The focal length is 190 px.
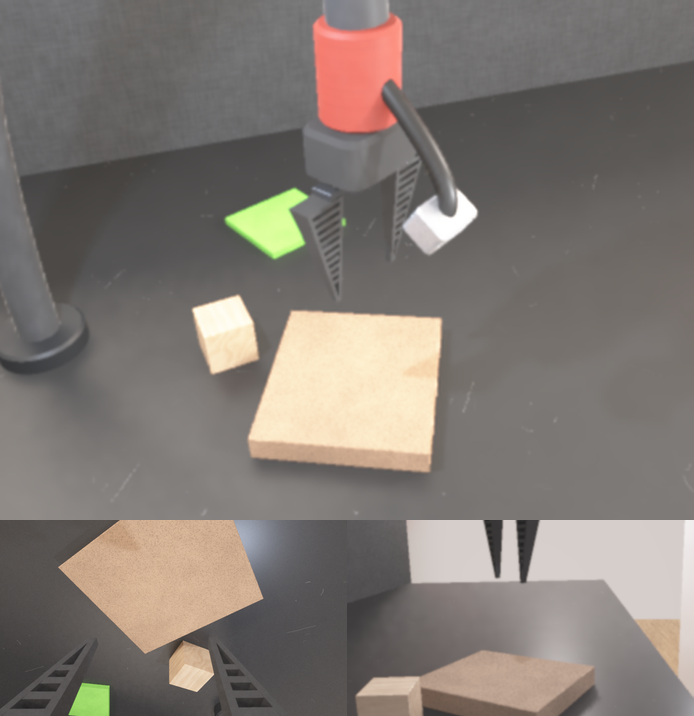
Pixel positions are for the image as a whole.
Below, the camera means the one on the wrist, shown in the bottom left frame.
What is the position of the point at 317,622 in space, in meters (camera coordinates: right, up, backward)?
(0.203, -0.007, -0.264)

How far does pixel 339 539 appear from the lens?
199 millimetres

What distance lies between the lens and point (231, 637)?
10.91 inches

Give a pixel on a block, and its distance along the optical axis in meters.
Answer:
(190,667), 0.245 meters

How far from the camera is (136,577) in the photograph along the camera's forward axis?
0.197 m

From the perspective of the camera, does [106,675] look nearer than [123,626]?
No

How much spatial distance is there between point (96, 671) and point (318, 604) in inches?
13.70

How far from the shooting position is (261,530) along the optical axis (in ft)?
0.635

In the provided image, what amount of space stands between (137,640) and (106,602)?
0.215 feet

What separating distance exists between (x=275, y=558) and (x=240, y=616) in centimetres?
8.4

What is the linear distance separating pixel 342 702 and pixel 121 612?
1.553 ft

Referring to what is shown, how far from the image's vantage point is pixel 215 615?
0.227m

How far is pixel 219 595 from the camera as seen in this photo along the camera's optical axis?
211mm

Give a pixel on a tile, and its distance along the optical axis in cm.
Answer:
(91, 701), 35.6 cm

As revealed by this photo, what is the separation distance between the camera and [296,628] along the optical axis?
27.0cm

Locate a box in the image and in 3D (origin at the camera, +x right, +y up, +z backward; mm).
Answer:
(165, 577), at (-8, 43, -197)

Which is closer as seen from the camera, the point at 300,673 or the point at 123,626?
the point at 123,626

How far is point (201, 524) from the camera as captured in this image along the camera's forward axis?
16.9cm

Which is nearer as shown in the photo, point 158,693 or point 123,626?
point 123,626

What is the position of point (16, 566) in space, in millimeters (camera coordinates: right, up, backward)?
(-178, 58, -212)
